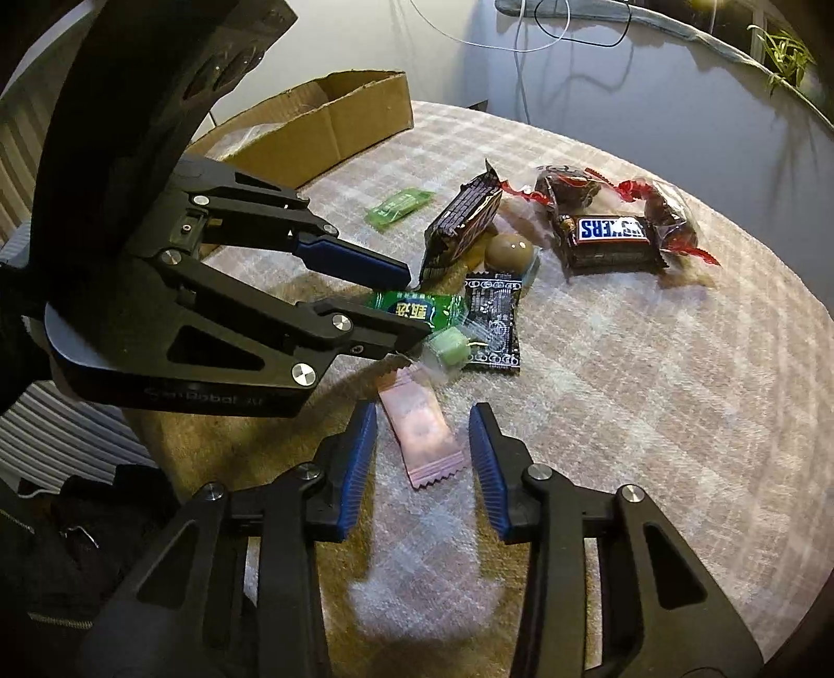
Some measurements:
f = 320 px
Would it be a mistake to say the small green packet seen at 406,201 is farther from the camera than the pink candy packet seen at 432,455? no
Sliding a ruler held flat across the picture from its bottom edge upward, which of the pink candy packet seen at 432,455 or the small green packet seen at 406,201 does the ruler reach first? the pink candy packet
